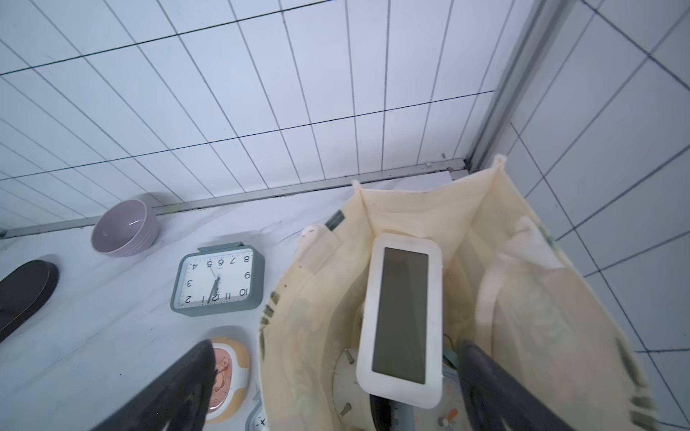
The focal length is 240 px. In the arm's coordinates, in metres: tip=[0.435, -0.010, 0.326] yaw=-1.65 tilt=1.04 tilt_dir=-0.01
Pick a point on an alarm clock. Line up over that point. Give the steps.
Alarm clock: pixel (401, 318)
Spot straight below the gripper: (355, 369)
Gap right in the image ≈ 0.042 m
Gap up in the image ≈ 0.037 m
Image right, in the arm's axes = (cos(yaw), sin(yaw)) = (cos(-1.65), sin(-1.65)) = (-0.079, -0.997)
Image up, in the arm's axes = (-sin(yaw), cos(yaw)) = (0.997, -0.079)
Move = gap right × image right + gap up × image up = 0.042 × (-0.079, -0.997) + 0.037 × (0.997, -0.079) = (0.034, -0.045) m
Target = tip + move = (0.435, -0.010) + (0.034, -0.045) = (0.469, -0.055) m
Length of the move = √(0.034² + (-0.045)²) = 0.056 m
Lined up already (within 0.02 m)? 0.056 ≥ 0.02, so no
